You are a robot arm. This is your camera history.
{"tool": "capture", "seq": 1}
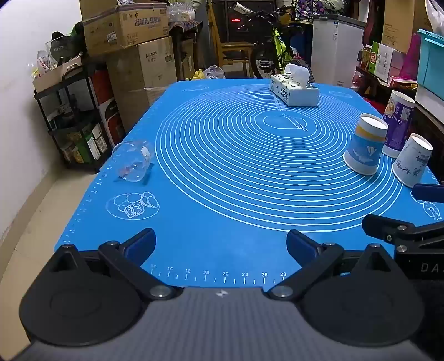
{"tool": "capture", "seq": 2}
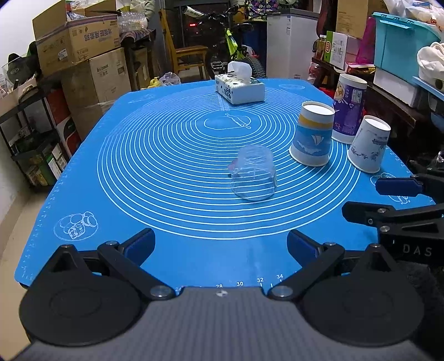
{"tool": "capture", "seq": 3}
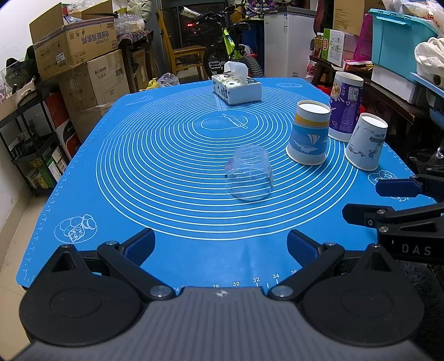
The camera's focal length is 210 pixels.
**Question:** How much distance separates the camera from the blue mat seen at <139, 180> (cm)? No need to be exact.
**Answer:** It's about 30 cm away.

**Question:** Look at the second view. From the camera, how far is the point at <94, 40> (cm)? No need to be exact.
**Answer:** I'd estimate 73 cm.

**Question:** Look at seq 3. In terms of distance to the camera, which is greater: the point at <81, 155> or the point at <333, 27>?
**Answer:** The more distant is the point at <333, 27>.

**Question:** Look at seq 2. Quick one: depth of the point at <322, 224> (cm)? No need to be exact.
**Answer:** Somewhere near 22 cm.

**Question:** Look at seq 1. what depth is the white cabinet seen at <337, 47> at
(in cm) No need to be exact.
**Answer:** 113 cm.

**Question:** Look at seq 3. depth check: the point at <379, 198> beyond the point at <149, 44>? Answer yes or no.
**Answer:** No.

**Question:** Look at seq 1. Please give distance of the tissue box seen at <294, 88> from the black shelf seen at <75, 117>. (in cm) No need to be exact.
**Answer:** Approximately 103 cm.

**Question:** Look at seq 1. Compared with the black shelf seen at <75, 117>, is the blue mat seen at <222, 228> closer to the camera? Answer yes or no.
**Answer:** Yes.

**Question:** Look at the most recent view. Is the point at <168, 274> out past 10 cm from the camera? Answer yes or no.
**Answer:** Yes.

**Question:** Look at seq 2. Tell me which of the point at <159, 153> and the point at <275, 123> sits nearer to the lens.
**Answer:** The point at <159, 153>, by the look of it.

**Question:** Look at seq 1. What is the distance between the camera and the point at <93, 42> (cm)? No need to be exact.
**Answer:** The camera is 72 cm from the point at <93, 42>.

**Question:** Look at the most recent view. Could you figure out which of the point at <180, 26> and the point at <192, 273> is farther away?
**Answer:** It would be the point at <180, 26>.

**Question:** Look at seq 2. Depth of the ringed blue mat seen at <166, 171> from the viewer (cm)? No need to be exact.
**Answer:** 31 cm.

